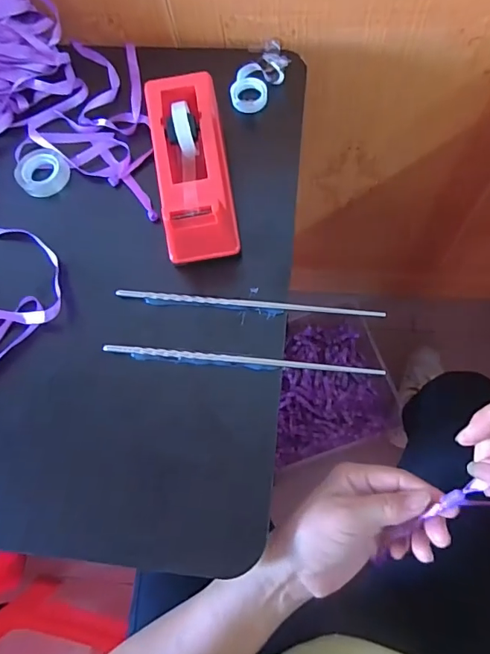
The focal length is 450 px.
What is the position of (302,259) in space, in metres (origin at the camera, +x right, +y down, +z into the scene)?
(0.129, -0.151, 0.992)

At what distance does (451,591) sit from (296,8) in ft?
2.206

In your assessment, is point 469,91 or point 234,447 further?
point 469,91

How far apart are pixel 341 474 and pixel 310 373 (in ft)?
2.093

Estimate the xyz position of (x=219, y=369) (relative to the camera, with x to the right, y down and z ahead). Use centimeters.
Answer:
(-2.0, 3.3, 36.3)

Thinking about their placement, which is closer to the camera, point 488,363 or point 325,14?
point 325,14

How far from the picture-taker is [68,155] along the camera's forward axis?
0.442m

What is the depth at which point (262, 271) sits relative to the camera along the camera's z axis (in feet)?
1.284

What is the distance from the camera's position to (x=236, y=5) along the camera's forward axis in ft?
1.540

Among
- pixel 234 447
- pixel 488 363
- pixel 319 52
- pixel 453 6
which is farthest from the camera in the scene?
pixel 488 363

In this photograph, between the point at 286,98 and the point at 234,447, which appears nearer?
the point at 234,447

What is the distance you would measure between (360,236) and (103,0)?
2.127ft

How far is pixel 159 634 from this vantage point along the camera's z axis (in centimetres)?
34.5

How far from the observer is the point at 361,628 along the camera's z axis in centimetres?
54.3

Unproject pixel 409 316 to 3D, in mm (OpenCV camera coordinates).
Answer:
(425, -27, 1149)

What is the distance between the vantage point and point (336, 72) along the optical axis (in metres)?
0.539

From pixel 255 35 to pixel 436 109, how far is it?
0.251 meters

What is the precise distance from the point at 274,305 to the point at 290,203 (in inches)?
4.22

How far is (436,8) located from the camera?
1.460 feet

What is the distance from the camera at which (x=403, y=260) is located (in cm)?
98.7

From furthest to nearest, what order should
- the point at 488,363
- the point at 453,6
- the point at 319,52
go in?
1. the point at 488,363
2. the point at 319,52
3. the point at 453,6

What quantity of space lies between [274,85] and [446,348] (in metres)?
0.883

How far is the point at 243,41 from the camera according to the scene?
50.3 centimetres
